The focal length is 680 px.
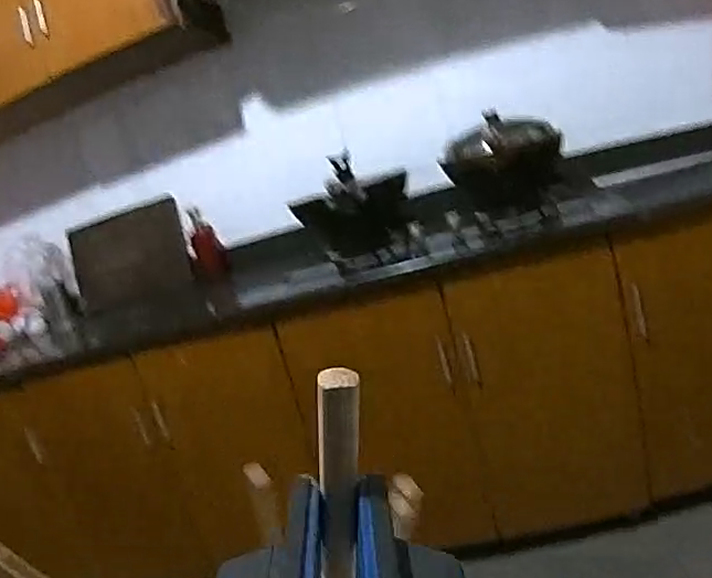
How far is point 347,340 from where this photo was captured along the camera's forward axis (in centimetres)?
149.3

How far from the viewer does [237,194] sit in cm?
205.2

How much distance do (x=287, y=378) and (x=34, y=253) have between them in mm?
1166

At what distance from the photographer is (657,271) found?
4.421 feet

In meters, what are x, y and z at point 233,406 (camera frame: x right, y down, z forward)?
(-0.288, 0.275, 1.573)

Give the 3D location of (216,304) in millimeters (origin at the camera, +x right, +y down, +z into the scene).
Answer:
(-342, 38, 1657)

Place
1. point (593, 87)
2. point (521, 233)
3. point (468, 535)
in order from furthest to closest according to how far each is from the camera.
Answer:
point (593, 87)
point (468, 535)
point (521, 233)

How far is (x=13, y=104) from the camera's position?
69.80 inches

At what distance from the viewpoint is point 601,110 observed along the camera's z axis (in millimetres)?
1821

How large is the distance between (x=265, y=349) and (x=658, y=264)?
0.88m

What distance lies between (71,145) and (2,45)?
485 mm

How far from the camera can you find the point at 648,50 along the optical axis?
176.0cm

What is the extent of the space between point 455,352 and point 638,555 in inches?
25.33

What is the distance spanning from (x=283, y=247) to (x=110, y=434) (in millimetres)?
757

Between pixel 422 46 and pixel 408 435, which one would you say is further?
pixel 422 46

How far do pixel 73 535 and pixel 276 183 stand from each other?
1208 millimetres

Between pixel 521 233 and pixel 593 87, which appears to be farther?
pixel 593 87

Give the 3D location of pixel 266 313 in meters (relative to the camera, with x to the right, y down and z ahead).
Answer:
(-0.199, 0.054, 1.511)

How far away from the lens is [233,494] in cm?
163.5

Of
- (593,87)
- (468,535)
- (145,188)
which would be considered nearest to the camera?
(468,535)

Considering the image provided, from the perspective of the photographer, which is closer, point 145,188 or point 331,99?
point 331,99

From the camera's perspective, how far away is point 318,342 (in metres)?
1.51

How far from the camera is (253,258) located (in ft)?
6.79
